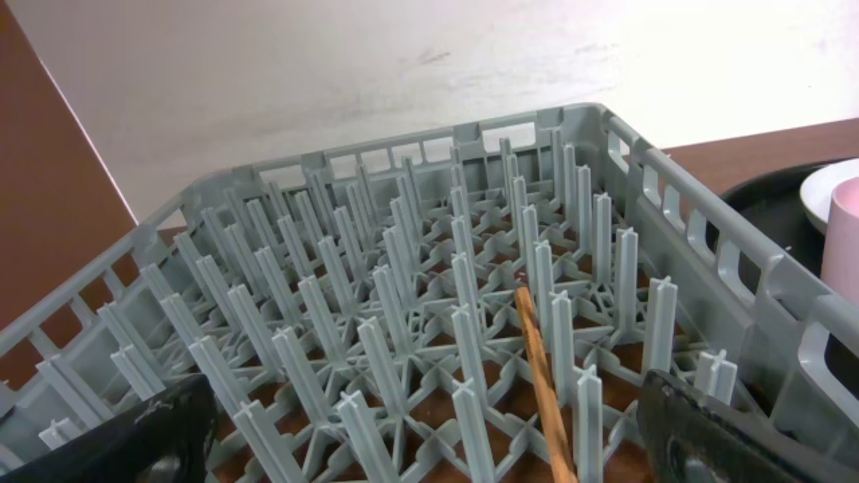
Q: how far are the fingertips from the pink cup located at x=839, y=273? A rough figure will do. -> The separation between the fingertips and the pink cup located at x=839, y=273 measures 0.30 meters.
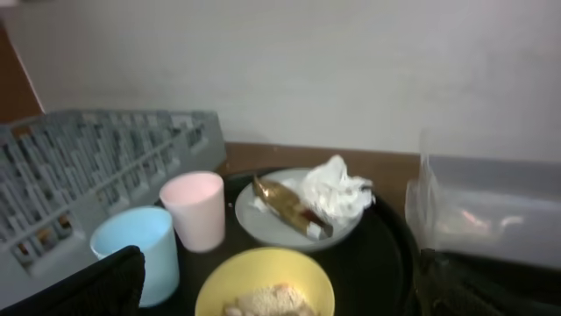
Q: how far are the fingertips from the pink cup located at x=191, y=193? A rough figure will do. -> The separation between the fingertips and the pink cup located at x=191, y=193 measures 0.31 meters.
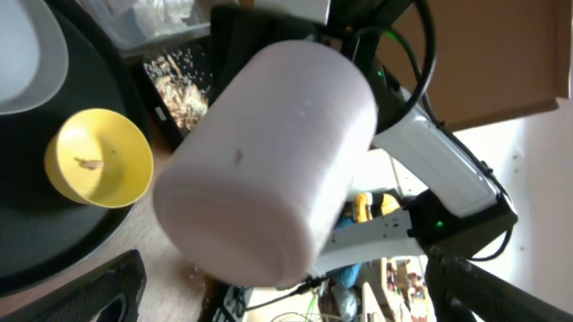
Q: how far are the fingertips from the bowl located at x=98, y=160? A rough figure will do. -> The separation between the fingertips and the bowl located at x=98, y=160 measures 0.37 meters.
